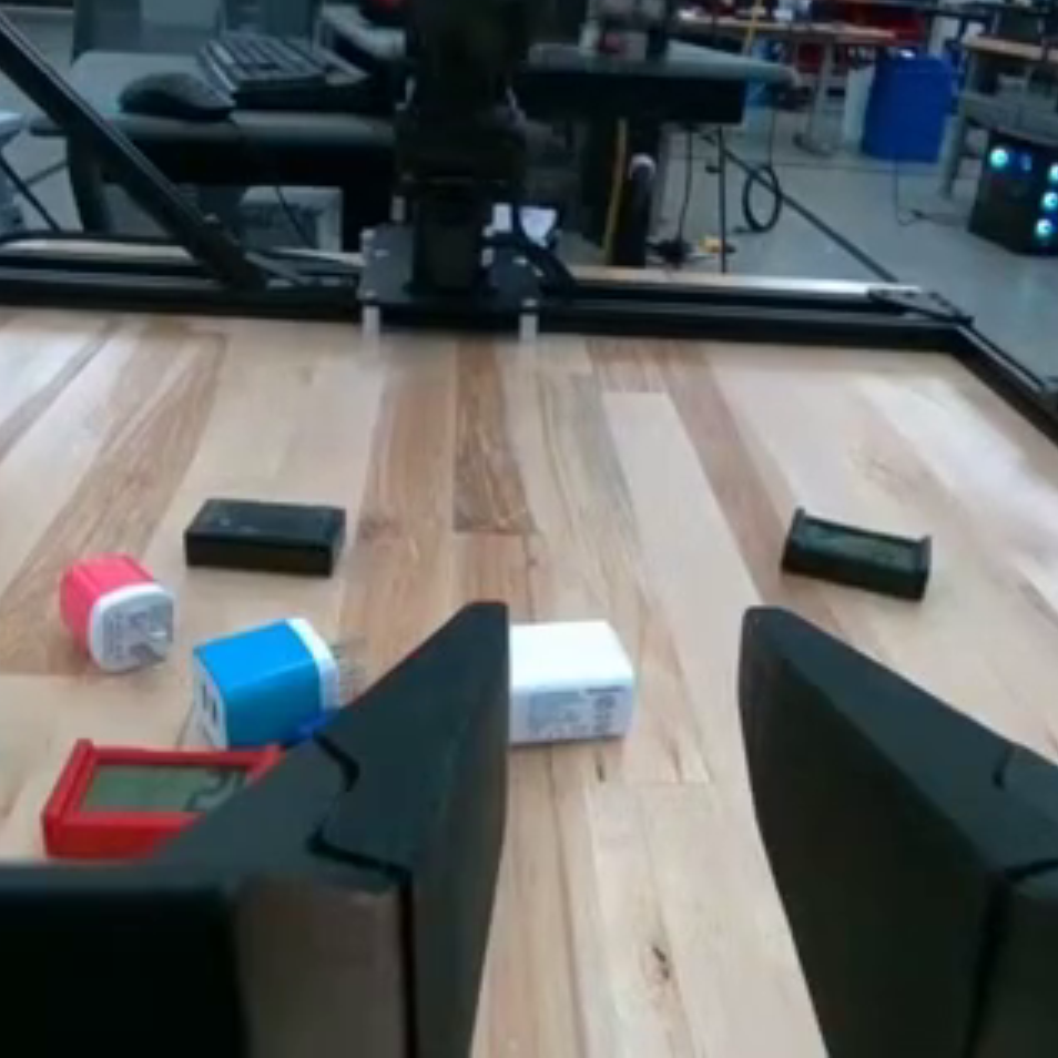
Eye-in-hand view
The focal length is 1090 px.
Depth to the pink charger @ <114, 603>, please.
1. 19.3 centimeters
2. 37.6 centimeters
2
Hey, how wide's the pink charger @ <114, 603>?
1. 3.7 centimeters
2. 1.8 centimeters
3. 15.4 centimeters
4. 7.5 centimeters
1
